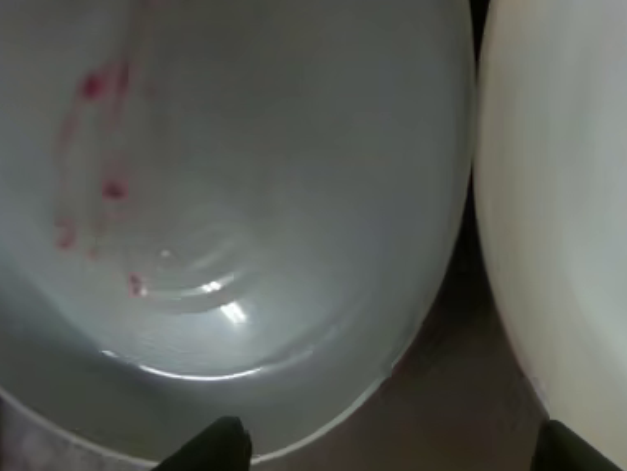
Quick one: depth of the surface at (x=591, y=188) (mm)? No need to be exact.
106
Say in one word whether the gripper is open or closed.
Open
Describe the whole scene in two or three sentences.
A shiny, pale grey dish with red smears on its inner surface fills much of the left side of the view. Part of another pale, off-white dish or rounded object is on the right, with a dark surface visible between them. Two dark gripper tips show at the bottom edge.
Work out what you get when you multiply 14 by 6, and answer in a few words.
It equals 84.
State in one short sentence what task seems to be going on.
The gripper seems to be handling or clearing dishes, one of which is stained.
